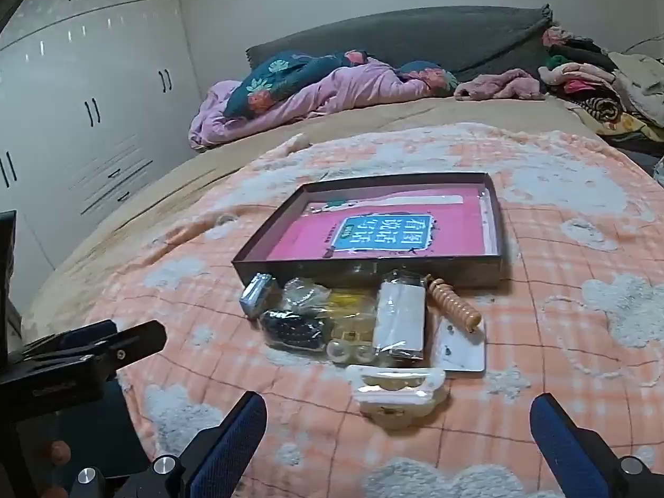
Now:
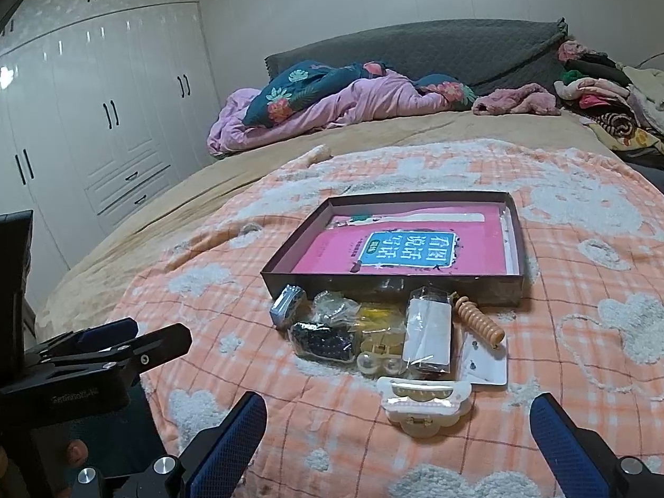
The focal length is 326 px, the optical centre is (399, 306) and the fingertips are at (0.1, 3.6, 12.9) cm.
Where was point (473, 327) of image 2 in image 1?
[448, 311]
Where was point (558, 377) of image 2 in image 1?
[539, 362]
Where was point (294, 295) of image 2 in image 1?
[265, 283]
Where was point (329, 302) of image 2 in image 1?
[298, 288]
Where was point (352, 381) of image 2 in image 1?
[323, 371]
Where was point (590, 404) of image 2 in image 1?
[575, 391]
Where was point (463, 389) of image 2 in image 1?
[436, 377]
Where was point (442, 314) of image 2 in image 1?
[415, 298]
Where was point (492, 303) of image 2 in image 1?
[469, 286]
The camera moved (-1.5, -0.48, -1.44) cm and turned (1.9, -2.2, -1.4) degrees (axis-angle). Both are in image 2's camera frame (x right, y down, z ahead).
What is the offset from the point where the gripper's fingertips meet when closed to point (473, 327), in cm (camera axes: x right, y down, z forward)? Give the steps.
In image 1: (448, 311)
Lens distortion: too large to triangulate
Depth by eye ≈ 29.1 cm
Right of the camera ≈ 6.8 cm
Down from the camera ≈ 2.0 cm
From the fingertips = (right, down, depth) − fingertips = (6.8, 2.0, 29.1) − (0.1, 3.6, 12.9) = (6.7, -1.6, 16.2) cm
Between the fingers? no
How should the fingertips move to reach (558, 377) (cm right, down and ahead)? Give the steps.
In image 1: (539, 362)
Lens distortion: too large to triangulate
Depth by eye ≈ 25.1 cm
Right of the camera ≈ 13.6 cm
Down from the camera ≈ 6.1 cm
From the fingertips = (right, down, depth) − fingertips = (13.6, 6.1, 25.1) − (0.1, 3.6, 12.9) = (13.5, 2.5, 12.2) cm
Between the fingers? no
